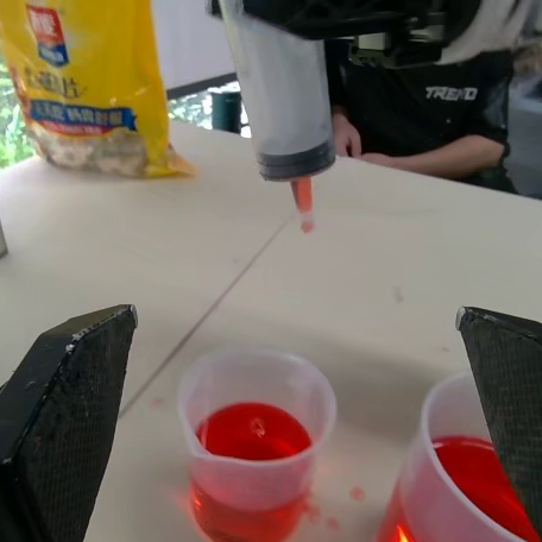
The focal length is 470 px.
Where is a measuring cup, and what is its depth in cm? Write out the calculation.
Location: (247, 502)
Edges: (190, 451), (320, 451)
Span in pixels = 320 - 190 = 130 px
Actual span: about 5.9 cm
Depth = focal length * actual span / span in pixels = 470 * 5.9 / 130 = 21.3 cm
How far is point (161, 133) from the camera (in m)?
0.588
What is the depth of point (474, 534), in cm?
16.5
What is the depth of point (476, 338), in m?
0.094
